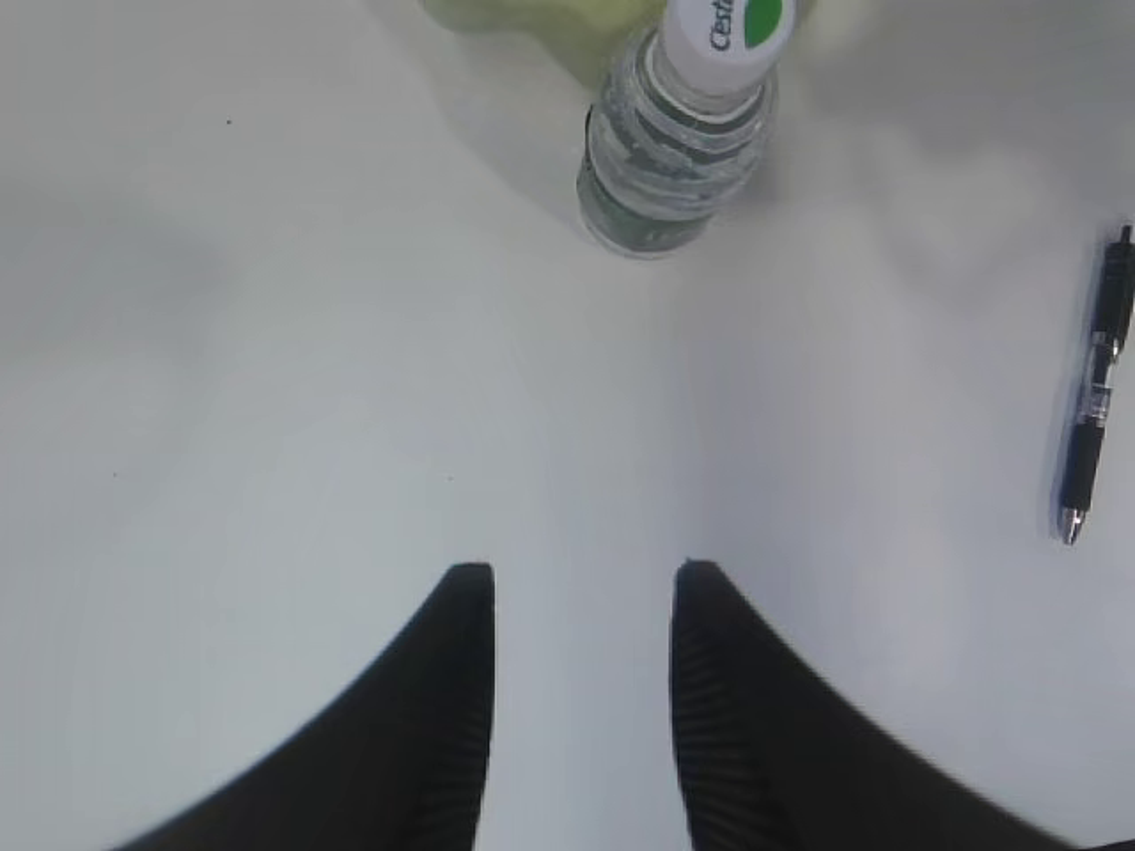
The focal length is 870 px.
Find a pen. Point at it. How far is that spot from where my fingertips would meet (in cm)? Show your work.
Where the fingertips would meet: pixel (587, 654), depth ≈ 12.0 cm
Pen: pixel (1096, 399), depth ≈ 40.0 cm
Forward = object depth - fingertip depth = 40.0 - 12.0 = 28.0 cm
Right of the fingertips ≈ 23.7 cm
Down from the fingertips ≈ -3.4 cm
Distance = √(forward² + right² + down²) = √(28.0² + 23.7² + (-3.4)²) = 36.8 cm
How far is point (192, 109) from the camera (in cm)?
39.2
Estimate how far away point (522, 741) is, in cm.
38.5
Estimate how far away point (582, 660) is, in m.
0.387
